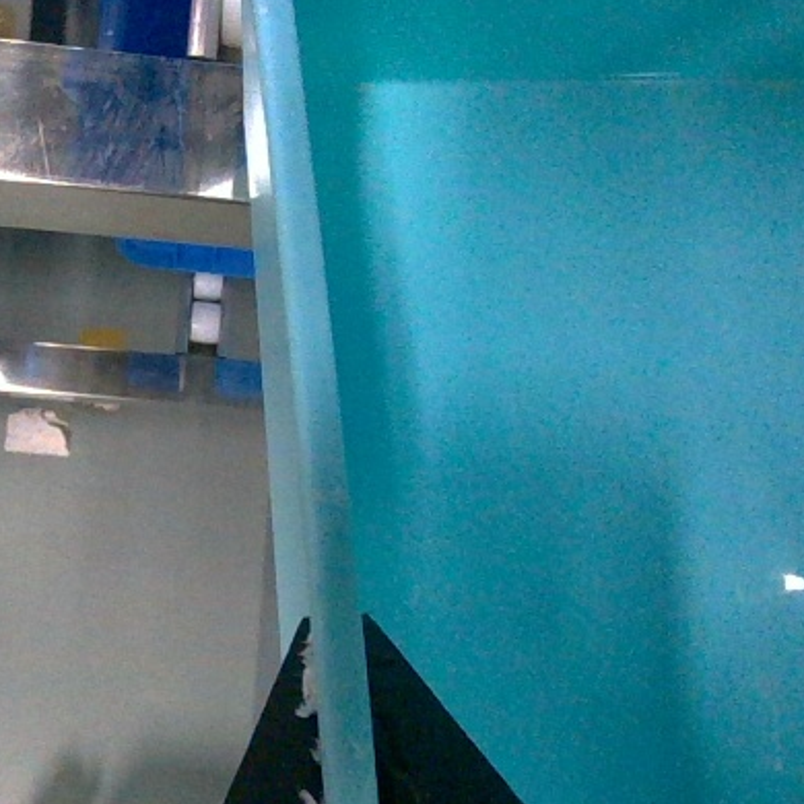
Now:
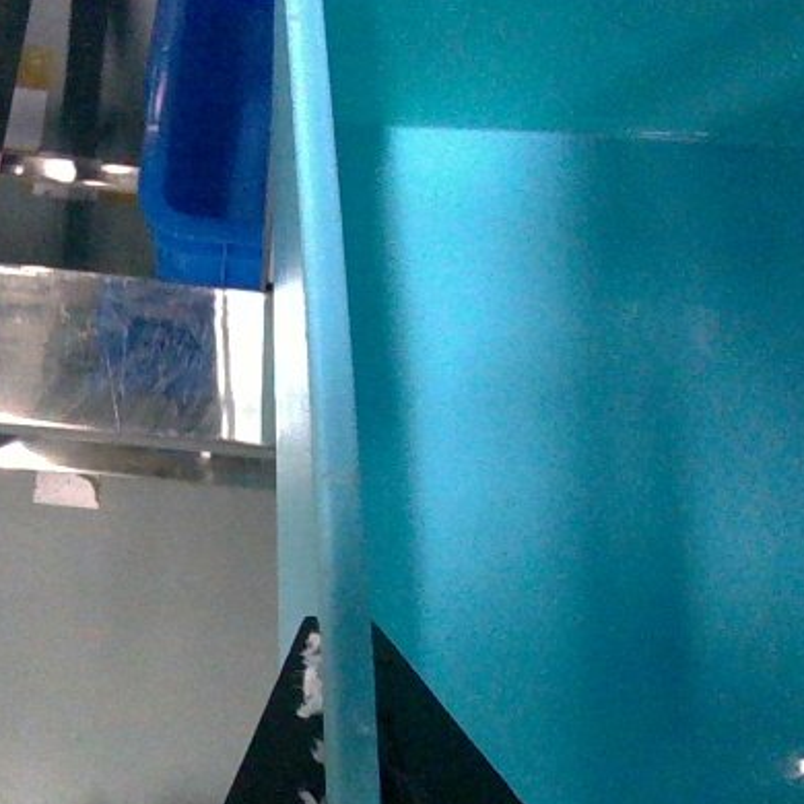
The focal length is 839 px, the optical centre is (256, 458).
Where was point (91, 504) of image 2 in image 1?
[62, 452]
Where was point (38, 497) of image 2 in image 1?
[8, 446]
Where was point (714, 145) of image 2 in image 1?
out of view
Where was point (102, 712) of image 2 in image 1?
[77, 659]
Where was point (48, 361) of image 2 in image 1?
out of view
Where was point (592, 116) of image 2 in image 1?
out of view
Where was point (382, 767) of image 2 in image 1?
on the gripper
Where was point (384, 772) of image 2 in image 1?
on the gripper
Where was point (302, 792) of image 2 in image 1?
on the gripper
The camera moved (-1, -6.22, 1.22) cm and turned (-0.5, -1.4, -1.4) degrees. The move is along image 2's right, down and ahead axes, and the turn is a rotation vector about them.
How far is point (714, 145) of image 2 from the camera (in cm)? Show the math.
In image 1: out of view, so can't triangulate
Depth by eye ~ 19.2 cm
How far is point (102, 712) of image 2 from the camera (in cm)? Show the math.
In image 1: (77, 659)
Lens distortion: small
Corrected for the turn = (77, 659) rotated by (0.5, 1.4, 1.4) degrees = (94, 646)
Shift in y = 646 - 712 = -66 px
Pixels from centre = 646 - 458 = 188 px
Depth = (focal length * move down - pixels from centre * move ahead) / shift = (839 * (-6.22) - 188 * 1.22) / (-66) = (-5218.58 - 229.36) / (-66) = -5447.94 / (-66) = 82.5 cm
